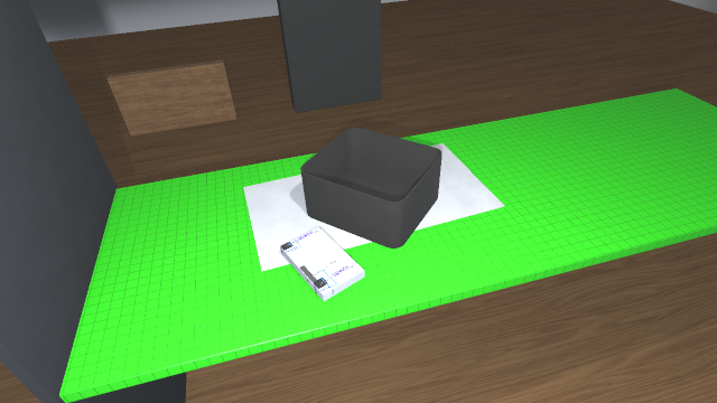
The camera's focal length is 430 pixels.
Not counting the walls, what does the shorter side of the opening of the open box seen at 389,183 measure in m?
0.234 m.
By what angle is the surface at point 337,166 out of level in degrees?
90 deg.
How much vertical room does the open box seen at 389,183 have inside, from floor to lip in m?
0.127 m.
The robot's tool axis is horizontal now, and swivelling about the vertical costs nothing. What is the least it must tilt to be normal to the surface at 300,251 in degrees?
90 deg.
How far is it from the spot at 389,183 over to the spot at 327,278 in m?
0.373 m.
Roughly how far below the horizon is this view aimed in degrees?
38 deg.
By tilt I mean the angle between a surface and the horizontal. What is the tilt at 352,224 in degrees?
90 deg.
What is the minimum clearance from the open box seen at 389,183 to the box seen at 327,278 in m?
0.036 m.
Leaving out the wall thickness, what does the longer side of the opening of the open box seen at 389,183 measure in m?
0.261 m.
